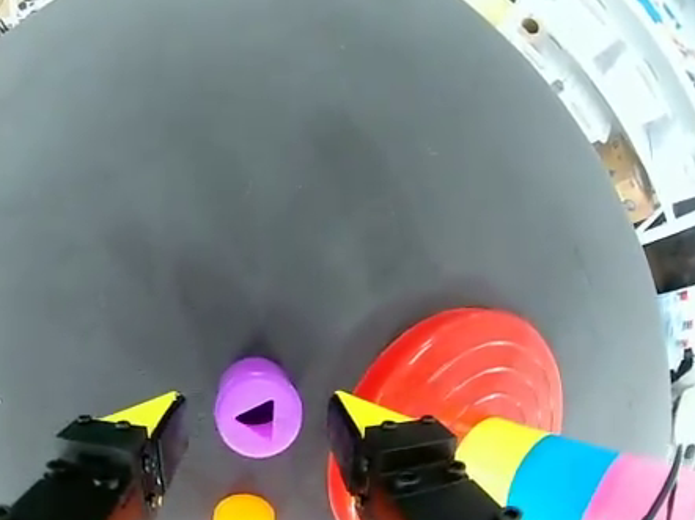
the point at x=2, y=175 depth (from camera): 12.1 cm
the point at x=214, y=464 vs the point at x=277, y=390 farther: the point at x=214, y=464
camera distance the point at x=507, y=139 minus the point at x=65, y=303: 11.8 cm
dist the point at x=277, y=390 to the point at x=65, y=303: 12.5 cm
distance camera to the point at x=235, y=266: 15.7 cm
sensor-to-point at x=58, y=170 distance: 13.6 cm
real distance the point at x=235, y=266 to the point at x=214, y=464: 10.2 cm
